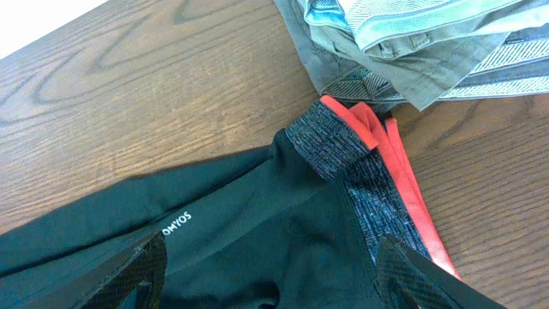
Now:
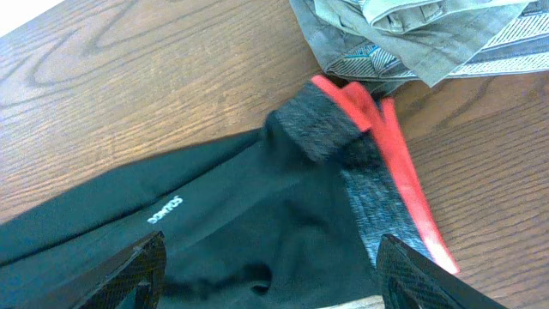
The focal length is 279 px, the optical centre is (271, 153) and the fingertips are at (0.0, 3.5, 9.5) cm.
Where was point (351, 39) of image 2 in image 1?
[345, 63]
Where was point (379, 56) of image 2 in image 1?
[372, 79]
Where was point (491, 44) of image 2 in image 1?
[478, 69]
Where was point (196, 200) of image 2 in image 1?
[205, 216]
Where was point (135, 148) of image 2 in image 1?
[136, 165]
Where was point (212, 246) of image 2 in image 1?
[219, 262]
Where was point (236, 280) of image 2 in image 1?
[243, 298]
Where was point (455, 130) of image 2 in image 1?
[445, 151]
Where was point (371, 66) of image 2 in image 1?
[364, 89]
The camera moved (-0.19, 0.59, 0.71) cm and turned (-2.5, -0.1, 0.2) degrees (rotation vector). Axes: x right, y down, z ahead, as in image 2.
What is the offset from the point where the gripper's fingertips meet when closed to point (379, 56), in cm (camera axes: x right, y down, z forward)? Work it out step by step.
Match in image 1: (372, 79)
Lens distortion: small
Corrected for the turn = (372, 79) rotated by (2.5, 0.1, -0.2) degrees = (374, 65)
Shift in y = 65 − 56 = 9 px, too small to triangulate
Estimated depth ≈ 21.8 cm
Right of the camera = (x − centre x) × depth / focal length = (379 − 271) × 21.8 / 279 = 8.4 cm
Down from the camera = (y − centre y) × depth / focal length = (56 − 153) × 21.8 / 279 = -7.6 cm
Offset = (right, down, depth) − fingertips = (8.4, -7.6, 21.8) − (0.0, 3.5, 9.5) = (8.4, -11.1, 12.3) cm
Would closing now pinch that exact spot? no
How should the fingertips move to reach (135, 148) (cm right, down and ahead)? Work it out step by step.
Match in image 1: (136, 165)
Lens distortion: small
Corrected for the turn = (136, 165) rotated by (2.5, 0.1, -0.2) degrees = (137, 153)
Shift in y = 153 − 148 = 5 px, too small to triangulate
Estimated depth ≈ 30.7 cm
Right of the camera = (x − centre x) × depth / focal length = (135 − 271) × 30.7 / 279 = -15.0 cm
Down from the camera = (y − centre y) × depth / focal length = (148 − 153) × 30.7 / 279 = -0.6 cm
Offset = (right, down, depth) − fingertips = (-15.0, -0.6, 30.7) − (0.0, 3.5, 9.5) = (-15.0, -4.1, 21.2) cm
Would closing now pinch that exact spot? no
